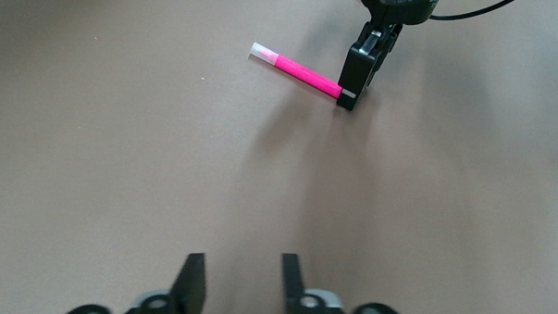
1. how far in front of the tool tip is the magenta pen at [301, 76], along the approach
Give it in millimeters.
291 millimeters
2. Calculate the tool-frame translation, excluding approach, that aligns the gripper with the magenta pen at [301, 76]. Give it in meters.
Right by 0.055 meters, then up by 0.114 meters
